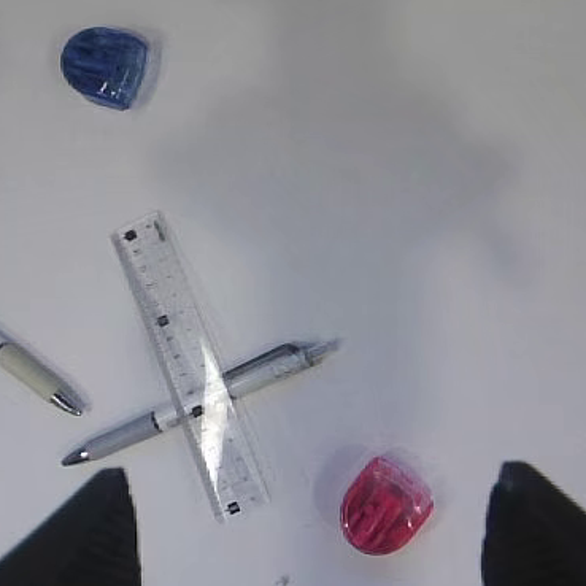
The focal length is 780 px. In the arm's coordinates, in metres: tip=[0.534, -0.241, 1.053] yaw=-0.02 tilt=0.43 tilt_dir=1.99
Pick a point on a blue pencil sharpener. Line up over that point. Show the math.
Blue pencil sharpener: at (104, 61)
Where the gripper would land: (400, 355)
Offset right in the image ≈ -0.150 m
Offset up in the image ≈ 0.149 m
Image right, in the arm's axes = (cos(yaw), sin(yaw)) = (cos(-0.02), sin(-0.02)) = (1.000, -0.020)
Image up, in the arm's axes = (-sin(yaw), cos(yaw)) = (0.020, 1.000)
Move = offset right × image right + offset up × image up = -0.150 × (1.000, -0.020) + 0.149 × (0.020, 1.000) = (-0.147, 0.152) m
New position = tip + move = (0.534, -0.241) + (-0.147, 0.152) = (0.387, -0.089) m
Length of the move = √((-0.147)² + 0.152²) = 0.211 m
Already lined up (within 0.02 m)? 0.211 ≥ 0.02, so no
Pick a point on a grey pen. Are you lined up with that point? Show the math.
Grey pen: at (286, 361)
Where the gripper would land: (400, 355)
Offset right in the image ≈ -0.055 m
Offset up in the image ≈ -0.002 m
Image right, in the arm's axes = (cos(yaw), sin(yaw)) = (cos(-0.02), sin(-0.02)) = (1.000, -0.020)
Image up, in the arm's axes = (-sin(yaw), cos(yaw)) = (0.020, 1.000)
Move = offset right × image right + offset up × image up = -0.055 × (1.000, -0.020) + (-0.002) × (0.020, 1.000) = (-0.055, -0.001) m
New position = tip + move = (0.534, -0.241) + (-0.055, -0.001) = (0.479, -0.242) m
Length of the move = √((-0.055)² + (-0.001)²) = 0.055 m
Lined up (within 0.02 m)? 0.055 ≥ 0.02, so no
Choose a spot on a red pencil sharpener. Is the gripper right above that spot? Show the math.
Red pencil sharpener: at (389, 504)
Where the gripper would land: (400, 355)
Offset right in the image ≈ -0.004 m
Offset up in the image ≈ -0.068 m
Image right, in the arm's axes = (cos(yaw), sin(yaw)) = (cos(-0.02), sin(-0.02)) = (1.000, -0.020)
Image up, in the arm's axes = (-sin(yaw), cos(yaw)) = (0.020, 1.000)
Move = offset right × image right + offset up × image up = -0.004 × (1.000, -0.020) + (-0.068) × (0.020, 1.000) = (-0.005, -0.068) m
New position = tip + move = (0.534, -0.241) + (-0.005, -0.068) = (0.529, -0.309) m
Length of the move = √((-0.005)² + (-0.068)²) = 0.068 m
Lined up (within 0.02 m)? 0.068 ≥ 0.02, so no
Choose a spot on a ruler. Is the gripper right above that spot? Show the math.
Ruler: at (216, 434)
Where the gripper would land: (400, 355)
Offset right in the image ≈ -0.091 m
Offset up in the image ≈ -0.040 m
Image right, in the arm's axes = (cos(yaw), sin(yaw)) = (cos(-0.02), sin(-0.02)) = (1.000, -0.020)
Image up, in the arm's axes = (-sin(yaw), cos(yaw)) = (0.020, 1.000)
Move = offset right × image right + offset up × image up = -0.091 × (1.000, -0.020) + (-0.040) × (0.020, 1.000) = (-0.092, -0.038) m
New position = tip + move = (0.534, -0.241) + (-0.092, -0.038) = (0.442, -0.279) m
Length of the move = √((-0.092)² + (-0.038)²) = 0.100 m
Lined up (within 0.02 m)? 0.100 ≥ 0.02, so no
